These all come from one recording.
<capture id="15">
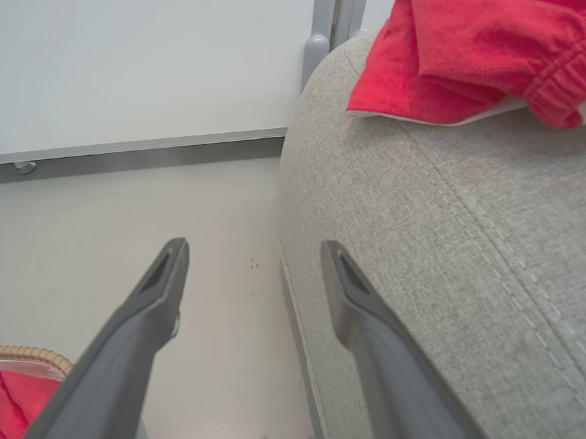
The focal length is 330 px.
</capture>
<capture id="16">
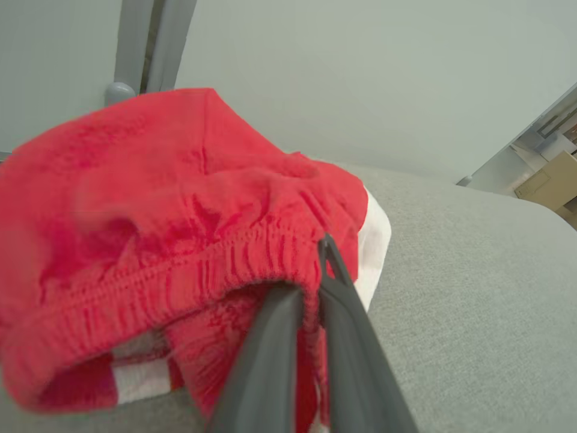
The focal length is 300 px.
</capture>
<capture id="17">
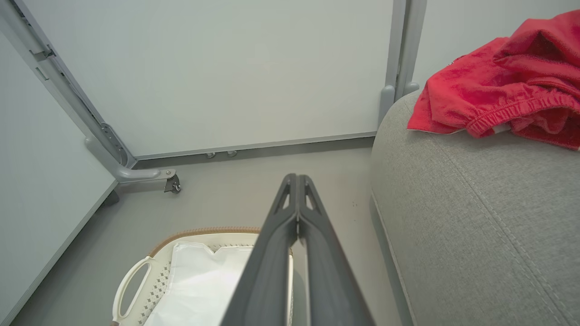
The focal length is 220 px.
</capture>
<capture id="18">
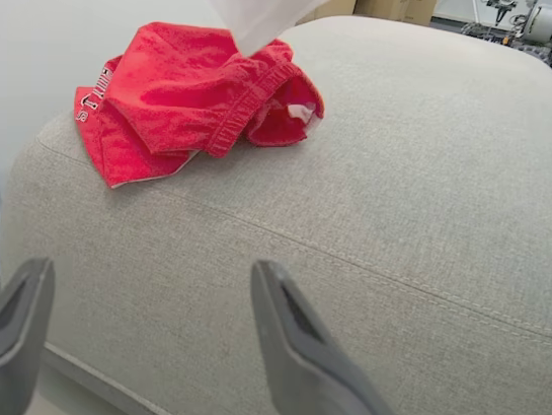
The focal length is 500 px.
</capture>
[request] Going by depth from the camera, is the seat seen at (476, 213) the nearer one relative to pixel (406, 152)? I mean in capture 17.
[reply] yes
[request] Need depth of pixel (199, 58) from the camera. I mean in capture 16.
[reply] 440 mm from the camera.
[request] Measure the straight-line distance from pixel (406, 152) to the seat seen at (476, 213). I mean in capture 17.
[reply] They're about 140 mm apart.
